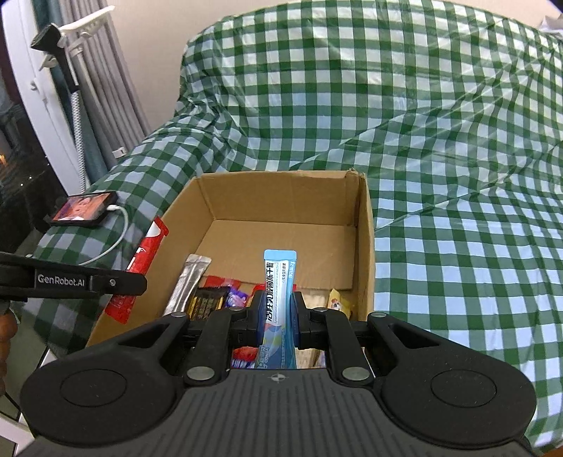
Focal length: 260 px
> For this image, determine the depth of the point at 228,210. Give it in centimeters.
Its depth is about 46.6 centimeters.
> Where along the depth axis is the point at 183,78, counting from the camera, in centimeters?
I'd estimate 64.4 centimeters.
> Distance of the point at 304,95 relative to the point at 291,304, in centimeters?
Estimated: 57.4 centimeters.
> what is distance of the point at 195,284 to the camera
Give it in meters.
It's about 0.369 meters away.
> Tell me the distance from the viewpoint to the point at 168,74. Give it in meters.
Maybe 0.784 meters.
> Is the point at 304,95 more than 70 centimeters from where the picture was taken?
no
